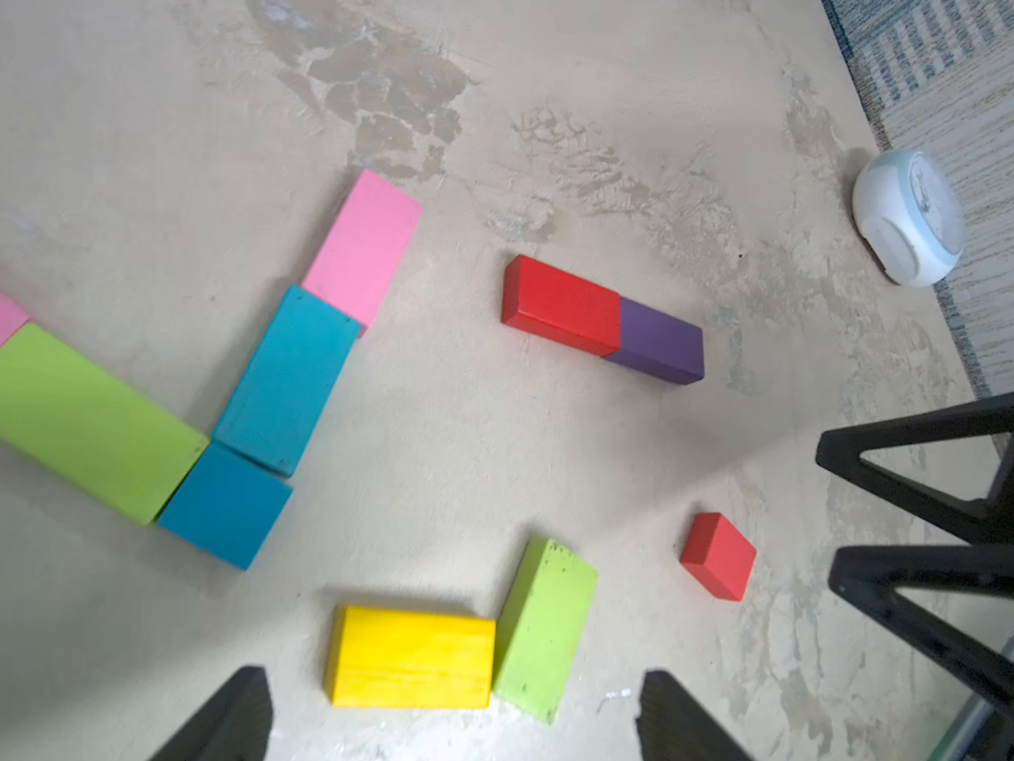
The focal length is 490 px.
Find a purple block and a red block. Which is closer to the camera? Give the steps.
Purple block: pixel (657, 342), depth ≈ 25.9 cm
Red block: pixel (561, 303), depth ≈ 23.4 cm
Compare the depths: 23.4 < 25.9
Answer: red block
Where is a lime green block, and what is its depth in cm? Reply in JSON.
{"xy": [79, 421], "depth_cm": 14.3}
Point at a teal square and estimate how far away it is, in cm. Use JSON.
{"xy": [226, 507], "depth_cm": 15.6}
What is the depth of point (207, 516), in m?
0.154
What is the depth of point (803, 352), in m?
0.342
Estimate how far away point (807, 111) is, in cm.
41.8
